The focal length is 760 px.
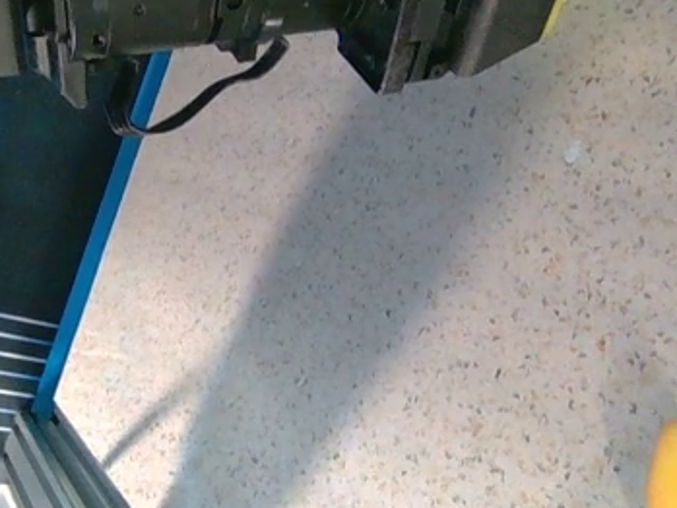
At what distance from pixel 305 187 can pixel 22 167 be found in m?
0.371

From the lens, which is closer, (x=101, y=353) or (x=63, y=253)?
(x=101, y=353)

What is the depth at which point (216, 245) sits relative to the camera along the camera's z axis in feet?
1.727

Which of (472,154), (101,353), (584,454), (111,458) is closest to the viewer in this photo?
(584,454)

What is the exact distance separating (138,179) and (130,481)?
260 mm

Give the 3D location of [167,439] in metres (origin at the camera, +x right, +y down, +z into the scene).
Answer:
(-0.114, 0.122, 0.511)

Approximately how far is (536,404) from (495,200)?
0.297 ft

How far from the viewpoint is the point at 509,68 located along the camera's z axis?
0.356 m

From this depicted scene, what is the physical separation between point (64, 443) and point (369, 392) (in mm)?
389

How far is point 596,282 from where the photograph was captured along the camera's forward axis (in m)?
0.297

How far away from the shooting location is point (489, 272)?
0.337 metres

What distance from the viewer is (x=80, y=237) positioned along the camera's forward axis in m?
0.748

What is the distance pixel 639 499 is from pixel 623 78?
157 mm

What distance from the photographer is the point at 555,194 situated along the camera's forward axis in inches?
12.60

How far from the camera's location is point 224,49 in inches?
10.34

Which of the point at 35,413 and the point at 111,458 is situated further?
the point at 35,413

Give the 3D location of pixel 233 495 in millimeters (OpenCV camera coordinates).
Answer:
(-60, 135, 439)

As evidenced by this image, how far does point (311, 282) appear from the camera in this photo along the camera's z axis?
433mm

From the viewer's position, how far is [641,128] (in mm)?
297

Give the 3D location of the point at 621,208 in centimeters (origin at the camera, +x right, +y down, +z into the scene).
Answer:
(10.7, -1.8, 29.6)

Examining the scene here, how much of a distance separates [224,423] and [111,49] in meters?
0.290

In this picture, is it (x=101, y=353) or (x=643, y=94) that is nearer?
(x=643, y=94)

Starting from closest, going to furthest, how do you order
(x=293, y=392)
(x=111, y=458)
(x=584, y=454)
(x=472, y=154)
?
(x=584, y=454), (x=472, y=154), (x=293, y=392), (x=111, y=458)
